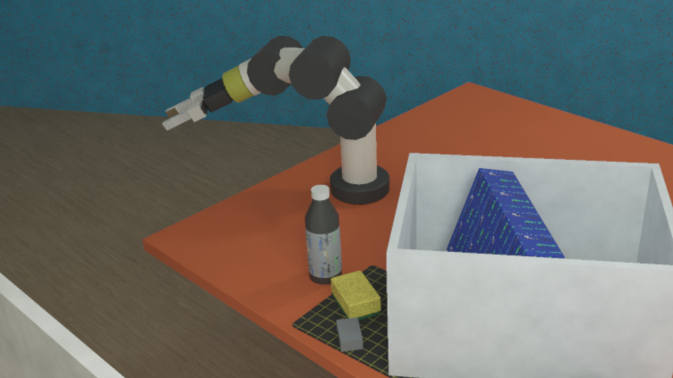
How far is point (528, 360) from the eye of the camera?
1194mm

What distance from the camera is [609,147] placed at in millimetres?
1860

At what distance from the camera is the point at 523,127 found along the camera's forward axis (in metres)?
1.970

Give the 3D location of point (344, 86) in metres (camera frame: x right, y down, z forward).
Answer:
(0.015, -0.197, 1.609)

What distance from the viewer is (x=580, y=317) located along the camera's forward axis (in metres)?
1.142

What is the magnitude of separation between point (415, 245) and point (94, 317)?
5.036ft

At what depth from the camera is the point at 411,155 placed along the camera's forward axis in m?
1.395

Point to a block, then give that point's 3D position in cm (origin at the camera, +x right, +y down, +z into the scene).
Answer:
(349, 334), at (2.0, 22.8, 131.1)

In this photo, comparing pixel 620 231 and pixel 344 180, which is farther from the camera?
pixel 344 180

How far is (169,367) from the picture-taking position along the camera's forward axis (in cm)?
244.4

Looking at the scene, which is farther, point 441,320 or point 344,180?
point 344,180

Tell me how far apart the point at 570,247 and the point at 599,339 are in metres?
0.291

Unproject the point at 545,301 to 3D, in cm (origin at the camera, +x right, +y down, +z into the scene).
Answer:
(28.5, 15.4, 113.9)

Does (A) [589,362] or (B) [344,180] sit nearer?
(A) [589,362]

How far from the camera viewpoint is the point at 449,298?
116.5 centimetres

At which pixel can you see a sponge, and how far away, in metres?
(355, 296), 1.371 metres

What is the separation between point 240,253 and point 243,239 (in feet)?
0.149

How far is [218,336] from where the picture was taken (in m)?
2.555

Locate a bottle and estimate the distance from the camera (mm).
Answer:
[322,238], 1416 mm

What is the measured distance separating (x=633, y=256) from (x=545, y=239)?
0.310m
